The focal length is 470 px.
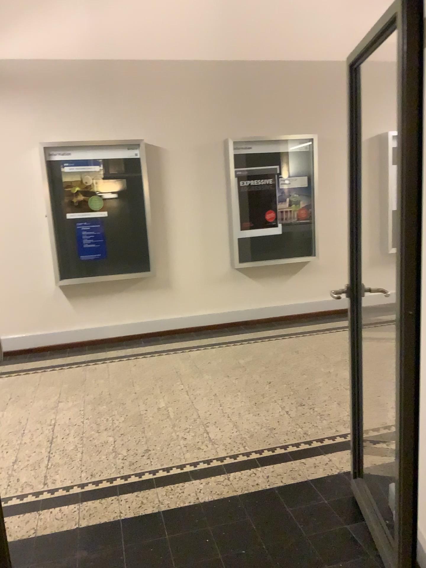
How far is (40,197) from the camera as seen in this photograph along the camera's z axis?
194 inches

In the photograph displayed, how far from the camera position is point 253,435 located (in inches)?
120

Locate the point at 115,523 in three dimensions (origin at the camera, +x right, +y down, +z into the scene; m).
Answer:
(-0.47, 1.18, 2.27)

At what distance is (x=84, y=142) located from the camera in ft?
16.4

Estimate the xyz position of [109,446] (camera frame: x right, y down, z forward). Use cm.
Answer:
(-65, 107, 299)

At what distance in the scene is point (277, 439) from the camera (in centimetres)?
297

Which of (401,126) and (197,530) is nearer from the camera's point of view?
(401,126)

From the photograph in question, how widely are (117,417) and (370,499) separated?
1.89 m

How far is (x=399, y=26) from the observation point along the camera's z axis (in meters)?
1.49

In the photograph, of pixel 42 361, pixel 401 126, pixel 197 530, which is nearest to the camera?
pixel 401 126

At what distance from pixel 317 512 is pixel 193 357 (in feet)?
8.26

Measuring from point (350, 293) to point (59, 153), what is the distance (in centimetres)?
381

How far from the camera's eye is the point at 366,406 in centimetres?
298

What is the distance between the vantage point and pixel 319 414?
129 inches

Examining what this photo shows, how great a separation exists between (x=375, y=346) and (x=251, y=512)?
1.64 metres

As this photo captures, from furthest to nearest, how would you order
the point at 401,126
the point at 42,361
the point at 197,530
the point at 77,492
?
the point at 42,361 > the point at 77,492 > the point at 197,530 > the point at 401,126

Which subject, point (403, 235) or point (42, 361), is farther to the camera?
point (42, 361)

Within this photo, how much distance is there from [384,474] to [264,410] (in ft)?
3.69

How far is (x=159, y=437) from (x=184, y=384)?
93 centimetres

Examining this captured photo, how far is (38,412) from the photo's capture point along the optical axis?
11.6 ft

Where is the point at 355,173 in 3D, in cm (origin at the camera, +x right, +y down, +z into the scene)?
(65, -47, 213)

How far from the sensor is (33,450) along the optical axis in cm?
299

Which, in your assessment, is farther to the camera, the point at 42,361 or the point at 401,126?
the point at 42,361
